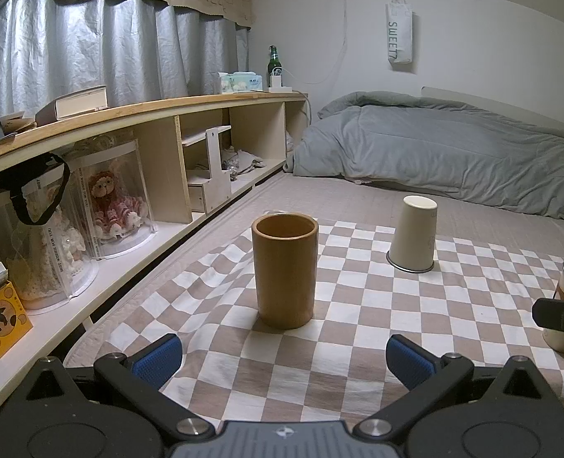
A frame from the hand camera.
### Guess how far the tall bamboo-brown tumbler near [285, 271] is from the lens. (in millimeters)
316 millimeters

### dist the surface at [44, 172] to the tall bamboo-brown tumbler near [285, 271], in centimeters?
41.5 centimeters

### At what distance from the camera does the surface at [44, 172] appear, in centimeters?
38.2 centimeters

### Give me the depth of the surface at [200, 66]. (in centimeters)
115.6 centimeters

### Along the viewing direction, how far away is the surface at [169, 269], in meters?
0.559 meters

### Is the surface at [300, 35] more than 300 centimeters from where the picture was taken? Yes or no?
No

